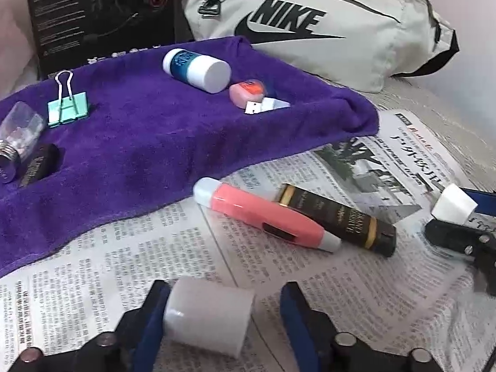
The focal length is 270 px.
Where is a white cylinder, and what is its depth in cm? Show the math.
Position in the image: (209, 323)
Edge pixels: (166, 304), (248, 325)
Size in the image = sqrt((248 - 166)^2 + (325 - 304)^2) = 85 px
True size: about 3.2 cm
Distance = focal length * true size / size in the image = 270 * 3.2 / 85 = 10.2 cm
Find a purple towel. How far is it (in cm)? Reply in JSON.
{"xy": [142, 152], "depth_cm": 13.6}
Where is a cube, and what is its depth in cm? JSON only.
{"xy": [454, 203], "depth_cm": 14.2}
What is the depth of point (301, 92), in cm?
22.3
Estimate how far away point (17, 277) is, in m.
0.121
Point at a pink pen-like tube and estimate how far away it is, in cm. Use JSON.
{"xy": [265, 219], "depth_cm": 14.3}
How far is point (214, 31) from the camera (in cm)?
31.9
